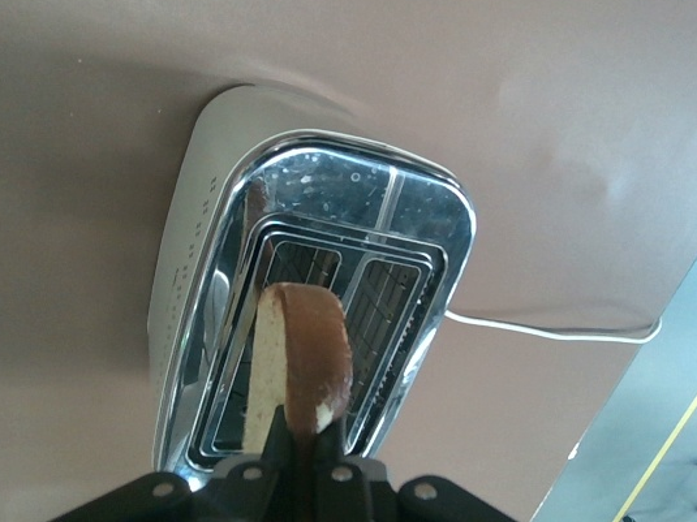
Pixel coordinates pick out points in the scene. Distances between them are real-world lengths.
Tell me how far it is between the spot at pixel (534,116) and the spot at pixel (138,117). 36.4 cm
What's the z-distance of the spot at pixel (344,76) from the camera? 41.1 cm
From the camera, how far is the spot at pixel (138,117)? 37.0 cm
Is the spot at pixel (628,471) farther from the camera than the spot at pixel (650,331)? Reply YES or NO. YES
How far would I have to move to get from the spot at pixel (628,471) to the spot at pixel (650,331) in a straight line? 249.3 cm
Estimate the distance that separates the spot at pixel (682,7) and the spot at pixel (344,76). 36.3 cm
